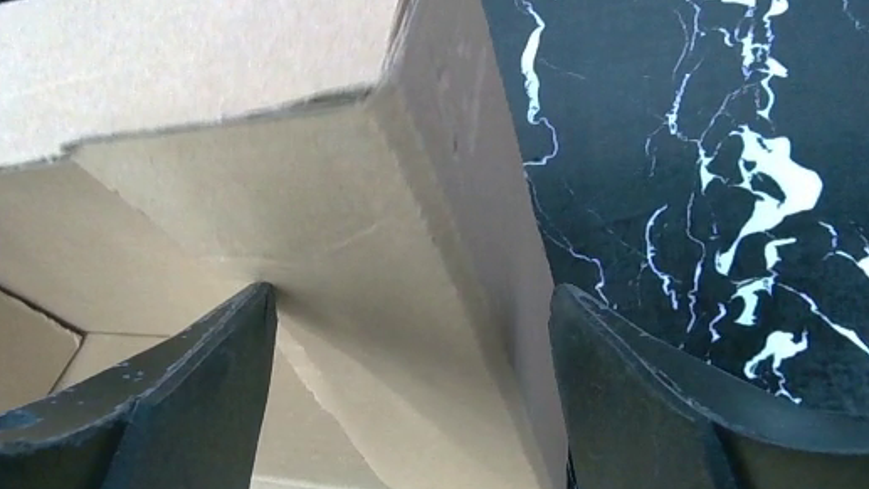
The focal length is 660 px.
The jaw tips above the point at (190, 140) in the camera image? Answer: No.
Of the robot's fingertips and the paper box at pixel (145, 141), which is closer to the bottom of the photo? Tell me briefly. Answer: The robot's fingertips are closer to the bottom edge than the paper box at pixel (145, 141).
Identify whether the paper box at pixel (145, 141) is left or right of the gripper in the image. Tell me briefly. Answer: Hmm, left.
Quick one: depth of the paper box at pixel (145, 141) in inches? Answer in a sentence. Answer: That's 4.7 inches.
